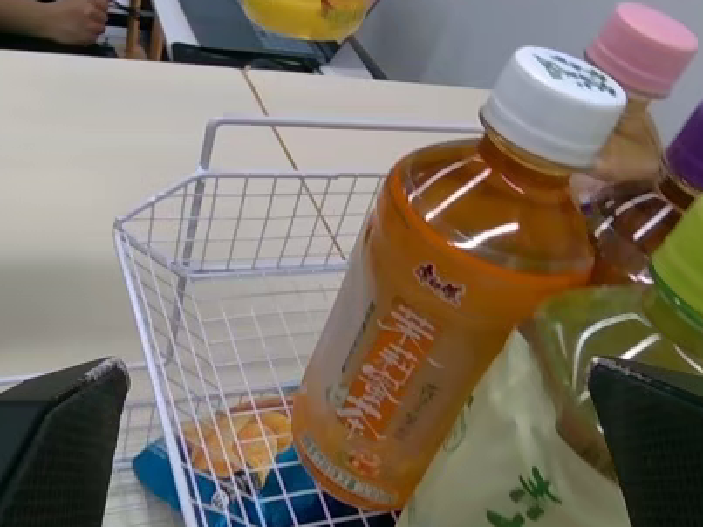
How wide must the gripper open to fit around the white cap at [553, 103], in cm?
Probably around 3.3 cm.
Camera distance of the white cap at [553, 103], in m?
Maybe 0.170 m.
